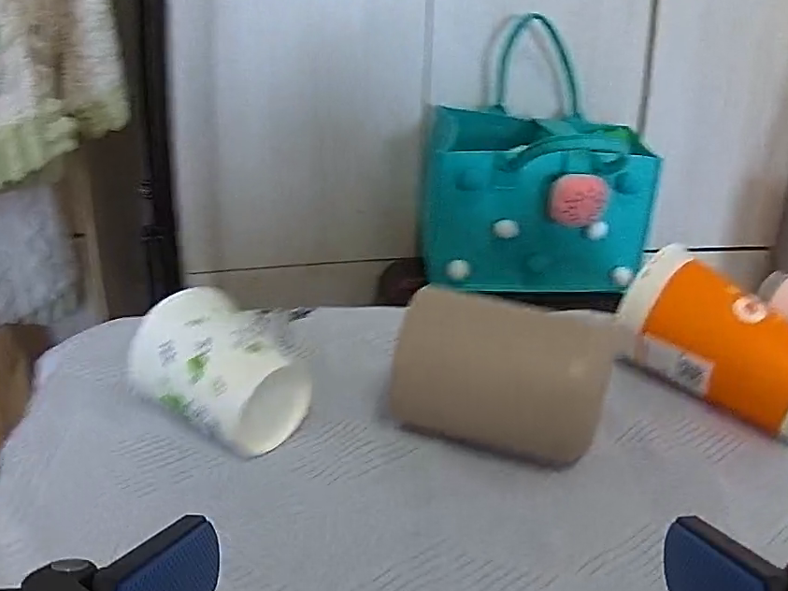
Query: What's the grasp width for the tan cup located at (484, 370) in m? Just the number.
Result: 0.105
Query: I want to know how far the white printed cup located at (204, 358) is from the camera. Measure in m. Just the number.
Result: 0.338
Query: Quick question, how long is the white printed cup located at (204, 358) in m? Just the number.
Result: 0.102
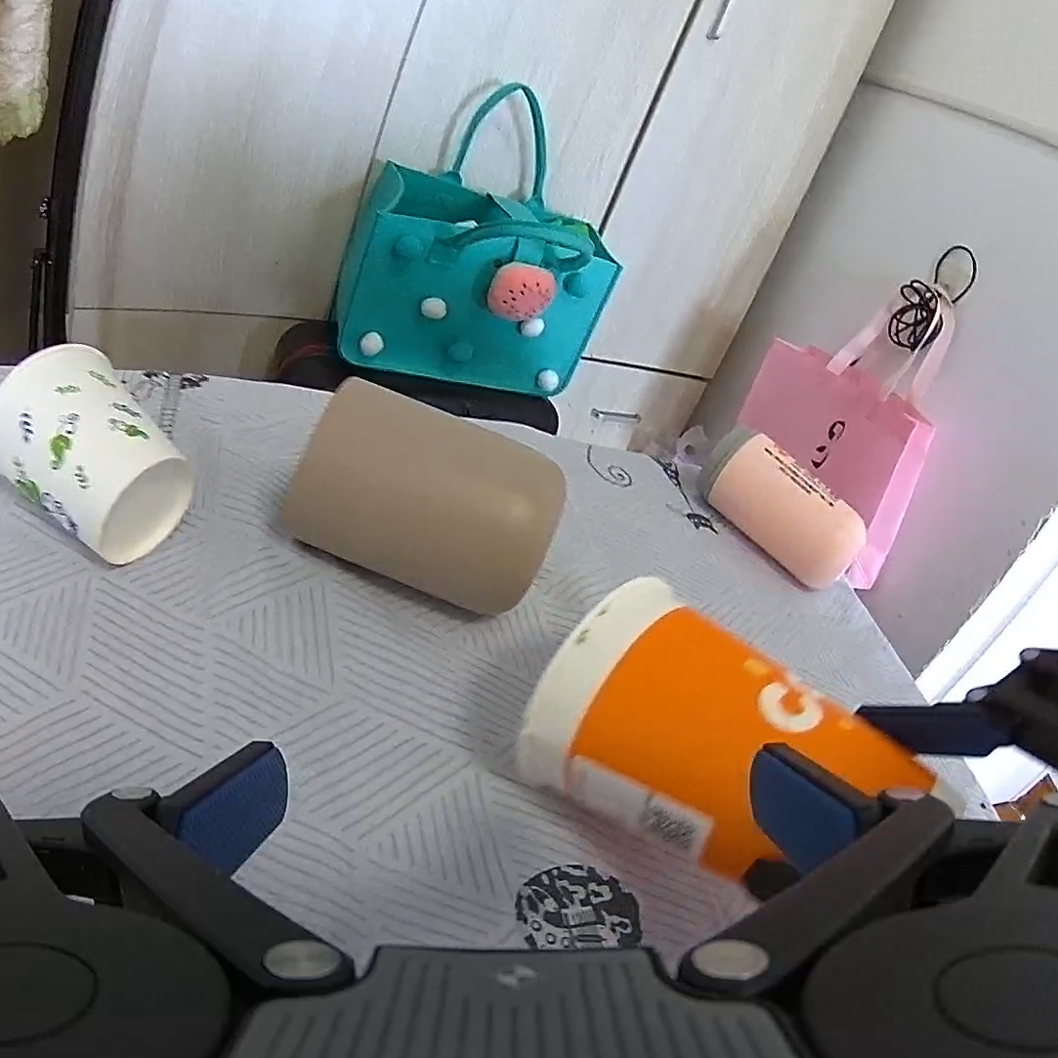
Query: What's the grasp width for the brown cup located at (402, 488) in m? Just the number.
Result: 0.073
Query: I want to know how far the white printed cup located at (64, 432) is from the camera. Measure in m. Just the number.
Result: 0.242
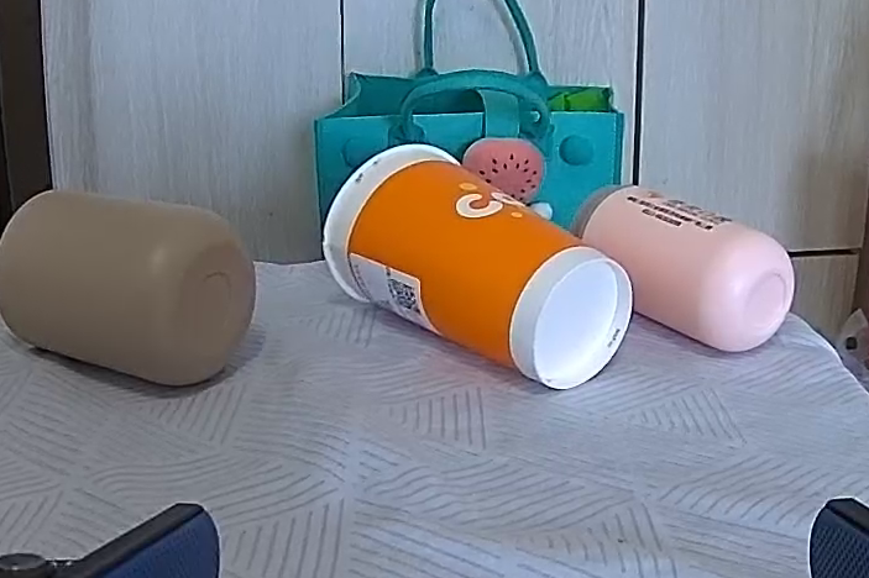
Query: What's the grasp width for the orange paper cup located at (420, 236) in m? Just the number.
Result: 0.069
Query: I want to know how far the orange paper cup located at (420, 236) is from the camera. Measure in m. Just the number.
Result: 0.409
